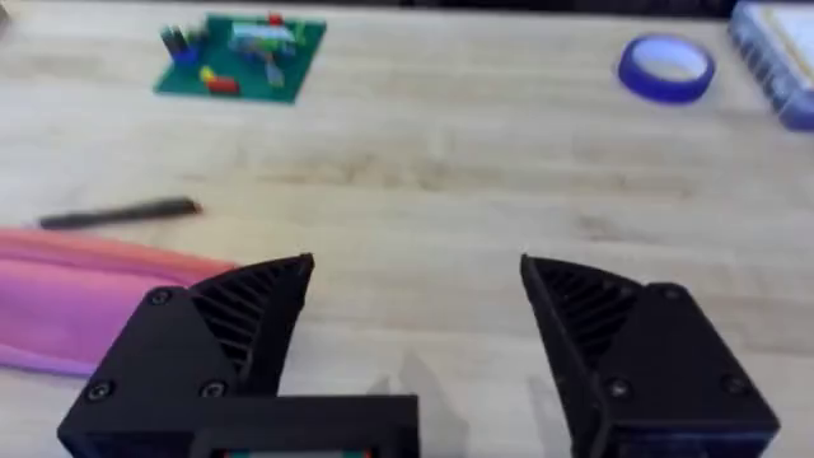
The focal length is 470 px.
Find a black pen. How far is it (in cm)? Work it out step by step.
Position in the image: (121, 215)
Opposite edges: (40, 226), (197, 203)
Size in the image = sqrt((197 - 40)^2 + (226 - 203)^2) = 159 px
True size ≈ 13.4 cm
Depth = focal length * true size / size in the image = 470 * 13.4 / 159 = 39.6 cm
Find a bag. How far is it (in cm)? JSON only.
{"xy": [89, 300], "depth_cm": 28.4}
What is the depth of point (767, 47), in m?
0.510
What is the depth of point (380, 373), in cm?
32.9
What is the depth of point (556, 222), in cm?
40.8
